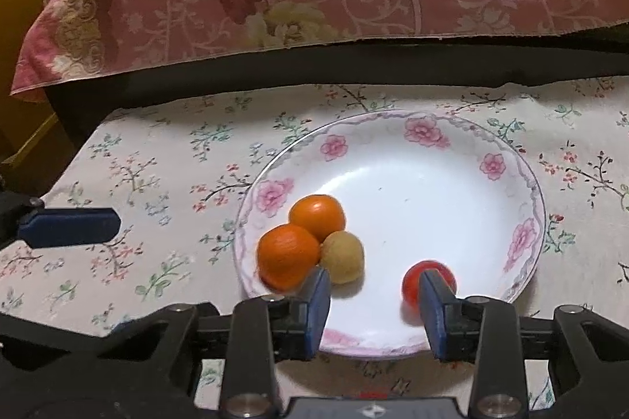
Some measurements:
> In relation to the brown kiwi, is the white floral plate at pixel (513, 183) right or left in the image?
Right
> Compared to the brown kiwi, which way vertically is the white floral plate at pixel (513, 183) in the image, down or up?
Up
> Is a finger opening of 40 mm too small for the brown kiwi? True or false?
False
